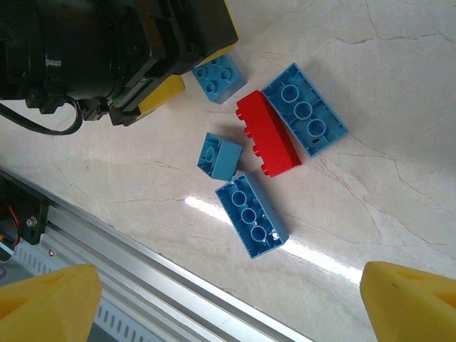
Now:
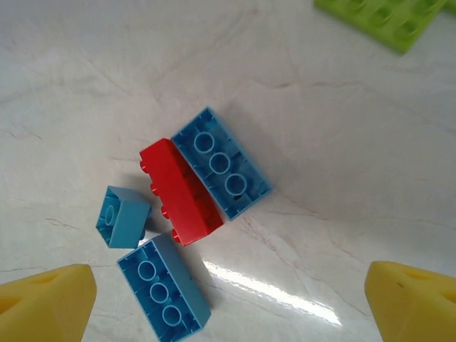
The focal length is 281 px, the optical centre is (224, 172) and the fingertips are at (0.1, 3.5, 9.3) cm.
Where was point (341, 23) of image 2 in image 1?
out of view
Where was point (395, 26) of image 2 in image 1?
out of view
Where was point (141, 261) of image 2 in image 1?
[234, 191]
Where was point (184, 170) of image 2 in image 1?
[273, 116]
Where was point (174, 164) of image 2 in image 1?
[265, 111]
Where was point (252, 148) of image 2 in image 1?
[330, 98]
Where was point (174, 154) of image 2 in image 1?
[265, 103]
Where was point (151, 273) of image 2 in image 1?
[242, 201]
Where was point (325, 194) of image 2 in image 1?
[396, 138]
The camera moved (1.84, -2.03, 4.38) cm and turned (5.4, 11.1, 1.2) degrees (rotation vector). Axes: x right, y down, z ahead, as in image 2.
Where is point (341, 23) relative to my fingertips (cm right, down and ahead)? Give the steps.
Match in image 1: out of view, so can't triangulate
Depth by eye ≈ 17.2 cm
Right of the camera ≈ 7.3 cm
Down from the camera ≈ -9.2 cm
From the fingertips = (right, down, depth) − fingertips = (7.3, -9.2, 17.2) − (0.1, 3.5, 9.3) = (7.2, -12.7, 7.9) cm
Between the fingers? no
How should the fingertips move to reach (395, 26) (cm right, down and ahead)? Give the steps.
Match in image 1: out of view, so can't triangulate
Depth by eye ≈ 15.7 cm
Right of the camera ≈ 9.7 cm
Down from the camera ≈ -8.2 cm
From the fingertips = (right, down, depth) − fingertips = (9.7, -8.2, 15.7) − (0.1, 3.5, 9.3) = (9.6, -11.7, 6.4) cm
Between the fingers? no
